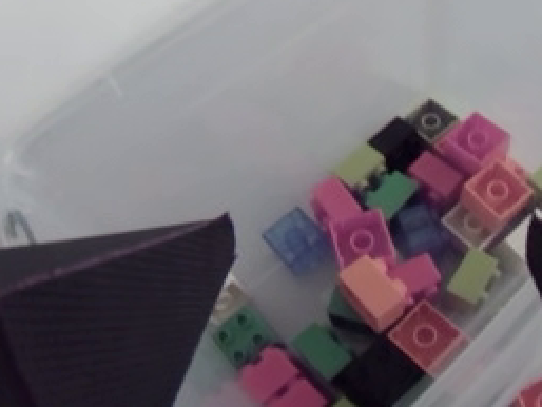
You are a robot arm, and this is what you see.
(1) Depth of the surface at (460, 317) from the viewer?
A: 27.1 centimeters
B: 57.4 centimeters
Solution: A
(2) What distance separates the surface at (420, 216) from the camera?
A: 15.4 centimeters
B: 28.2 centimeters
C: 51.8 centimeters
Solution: B
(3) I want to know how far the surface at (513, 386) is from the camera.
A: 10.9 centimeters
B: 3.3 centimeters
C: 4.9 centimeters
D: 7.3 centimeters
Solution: A
